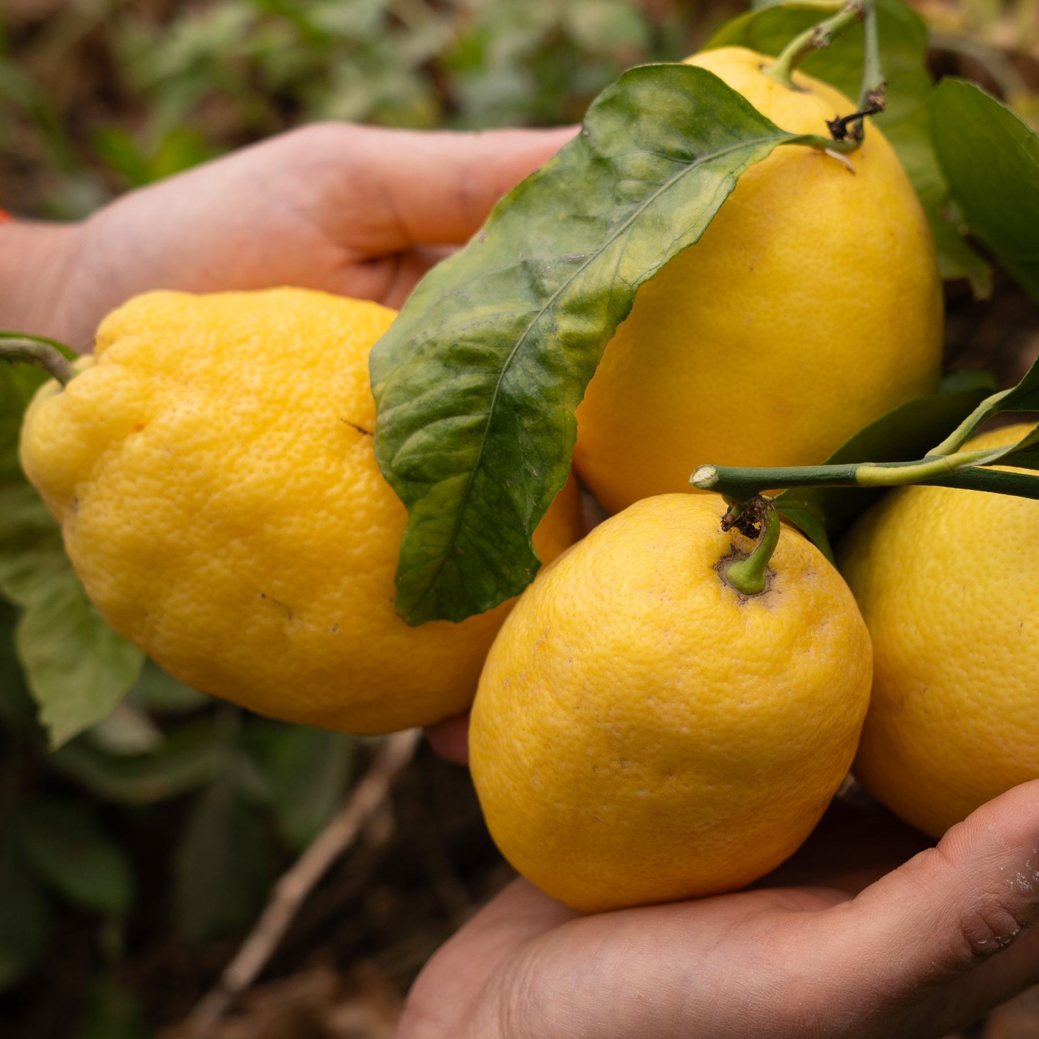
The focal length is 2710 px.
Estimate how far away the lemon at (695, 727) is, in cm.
48.5
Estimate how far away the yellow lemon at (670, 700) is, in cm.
48.5
